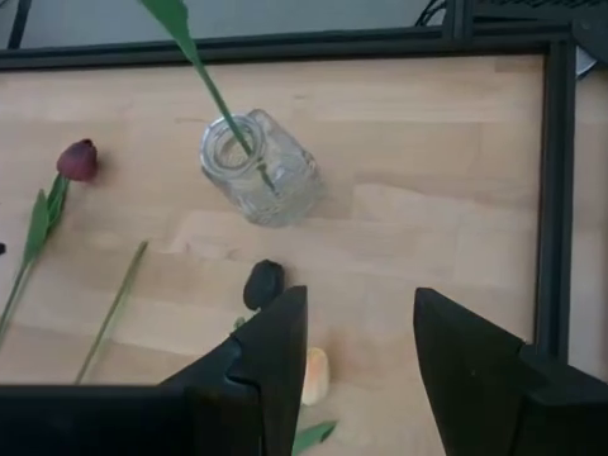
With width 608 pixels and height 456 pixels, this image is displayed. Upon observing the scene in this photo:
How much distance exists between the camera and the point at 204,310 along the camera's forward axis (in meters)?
0.399

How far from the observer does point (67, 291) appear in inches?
17.75

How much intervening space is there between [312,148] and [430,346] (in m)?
0.322

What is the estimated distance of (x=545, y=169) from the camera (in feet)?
1.049

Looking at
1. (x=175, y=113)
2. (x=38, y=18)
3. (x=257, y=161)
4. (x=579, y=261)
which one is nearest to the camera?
(x=257, y=161)

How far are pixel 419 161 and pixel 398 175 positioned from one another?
2.3cm

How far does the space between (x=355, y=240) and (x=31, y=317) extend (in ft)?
1.206

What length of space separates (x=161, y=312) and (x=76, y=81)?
0.303 m

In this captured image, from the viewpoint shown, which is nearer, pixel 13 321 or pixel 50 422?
pixel 50 422

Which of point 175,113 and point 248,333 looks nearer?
point 248,333

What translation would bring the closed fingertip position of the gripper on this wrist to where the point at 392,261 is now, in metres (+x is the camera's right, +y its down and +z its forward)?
(0.061, 0.010, 0.245)

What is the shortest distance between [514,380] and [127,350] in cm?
42.5

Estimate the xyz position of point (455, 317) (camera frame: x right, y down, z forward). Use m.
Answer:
(0.031, 0.018, 0.082)

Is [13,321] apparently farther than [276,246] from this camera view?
Yes

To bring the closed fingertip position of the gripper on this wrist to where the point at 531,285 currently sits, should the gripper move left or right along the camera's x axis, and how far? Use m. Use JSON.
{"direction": "right", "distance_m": 0.166}

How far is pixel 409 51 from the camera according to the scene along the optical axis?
37.3 centimetres

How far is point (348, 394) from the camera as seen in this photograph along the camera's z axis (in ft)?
1.131

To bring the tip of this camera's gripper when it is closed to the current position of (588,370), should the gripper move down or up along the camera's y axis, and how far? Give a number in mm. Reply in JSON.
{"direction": "down", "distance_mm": 86}

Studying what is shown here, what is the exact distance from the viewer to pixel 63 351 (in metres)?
0.438

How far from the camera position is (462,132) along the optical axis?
0.354 meters

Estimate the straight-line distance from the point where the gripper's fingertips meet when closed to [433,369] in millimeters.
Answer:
27

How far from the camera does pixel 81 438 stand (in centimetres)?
3.6

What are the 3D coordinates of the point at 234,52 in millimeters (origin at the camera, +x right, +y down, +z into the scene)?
(-71, -181, 426)

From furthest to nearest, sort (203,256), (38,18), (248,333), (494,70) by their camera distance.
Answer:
(38,18)
(203,256)
(494,70)
(248,333)

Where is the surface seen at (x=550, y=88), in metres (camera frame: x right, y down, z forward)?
(0.205, -0.116, 0.328)

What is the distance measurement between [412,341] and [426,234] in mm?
91

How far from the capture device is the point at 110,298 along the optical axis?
433 mm
